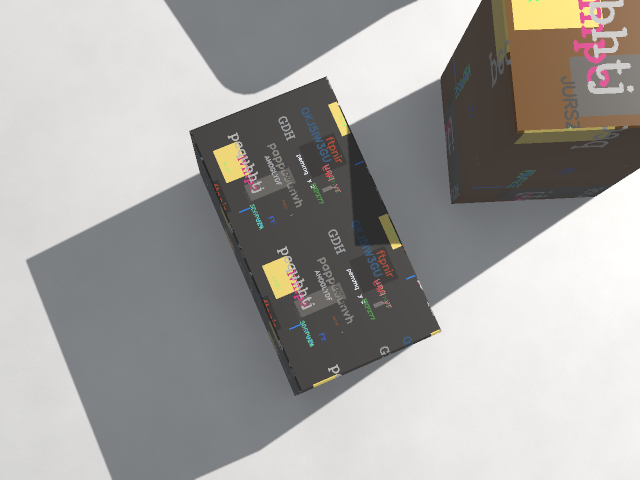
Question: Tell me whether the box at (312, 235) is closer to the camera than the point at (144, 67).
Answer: yep

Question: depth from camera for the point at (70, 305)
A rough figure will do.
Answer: The depth is 493 millimeters.

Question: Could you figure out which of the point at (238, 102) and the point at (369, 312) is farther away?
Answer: the point at (238, 102)

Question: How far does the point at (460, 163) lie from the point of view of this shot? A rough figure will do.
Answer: 484 millimeters or so.

